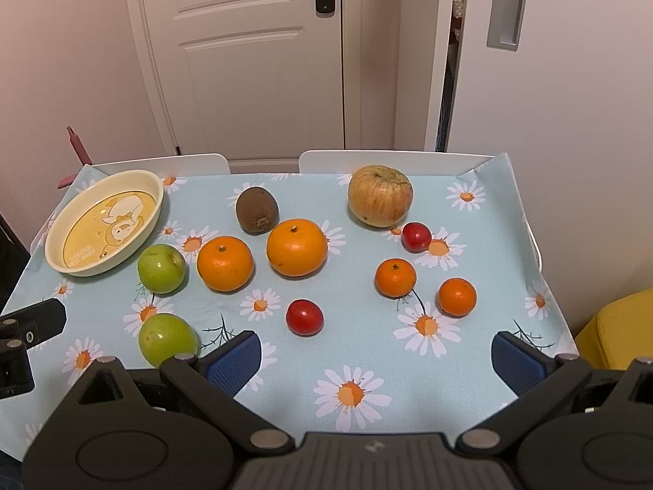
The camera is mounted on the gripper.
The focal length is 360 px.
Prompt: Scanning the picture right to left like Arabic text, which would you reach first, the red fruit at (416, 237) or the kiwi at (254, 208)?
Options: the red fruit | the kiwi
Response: the red fruit

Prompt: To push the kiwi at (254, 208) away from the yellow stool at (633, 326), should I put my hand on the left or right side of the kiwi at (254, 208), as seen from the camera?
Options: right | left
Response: right

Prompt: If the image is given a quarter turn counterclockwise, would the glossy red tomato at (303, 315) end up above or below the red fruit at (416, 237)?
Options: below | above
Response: below

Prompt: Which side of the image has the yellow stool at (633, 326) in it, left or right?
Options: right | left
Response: right

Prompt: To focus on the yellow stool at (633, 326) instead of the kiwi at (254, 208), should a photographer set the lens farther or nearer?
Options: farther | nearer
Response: farther

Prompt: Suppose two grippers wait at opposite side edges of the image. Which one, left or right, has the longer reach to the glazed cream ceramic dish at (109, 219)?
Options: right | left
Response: right

